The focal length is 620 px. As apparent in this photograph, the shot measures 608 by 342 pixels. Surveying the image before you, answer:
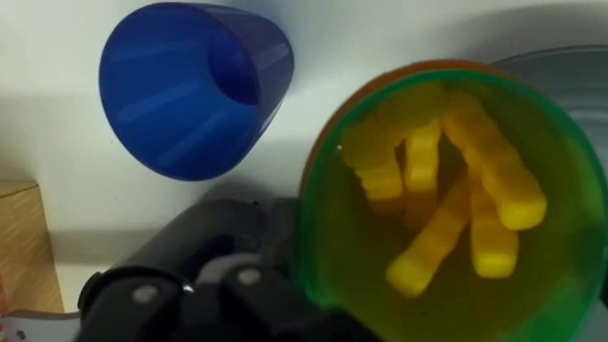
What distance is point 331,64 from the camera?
327 mm

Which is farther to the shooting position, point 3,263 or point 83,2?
point 3,263

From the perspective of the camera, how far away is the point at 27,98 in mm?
401

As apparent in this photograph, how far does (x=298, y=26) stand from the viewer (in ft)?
1.068

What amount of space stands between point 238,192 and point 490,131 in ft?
0.701

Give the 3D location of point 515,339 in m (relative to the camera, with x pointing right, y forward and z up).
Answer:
(0.056, 0.166, -0.045)

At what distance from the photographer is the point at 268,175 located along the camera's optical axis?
1.193 ft

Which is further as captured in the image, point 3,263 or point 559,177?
point 3,263

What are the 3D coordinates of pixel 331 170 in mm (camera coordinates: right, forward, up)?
(8, 185, 0)

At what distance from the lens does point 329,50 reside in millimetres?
325

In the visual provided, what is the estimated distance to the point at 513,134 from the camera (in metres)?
0.185

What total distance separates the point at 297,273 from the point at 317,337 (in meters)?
0.057

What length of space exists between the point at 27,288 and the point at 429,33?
0.986 feet

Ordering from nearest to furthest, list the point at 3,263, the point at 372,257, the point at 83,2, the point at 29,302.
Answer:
1. the point at 372,257
2. the point at 83,2
3. the point at 3,263
4. the point at 29,302

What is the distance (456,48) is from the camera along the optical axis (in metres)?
0.303

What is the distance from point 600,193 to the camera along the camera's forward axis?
0.509 ft

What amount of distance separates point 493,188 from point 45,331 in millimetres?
286

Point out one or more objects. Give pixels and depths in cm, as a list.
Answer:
- green cup (539,281): 17.1 cm
- yellow sticks (501,171): 17.6 cm
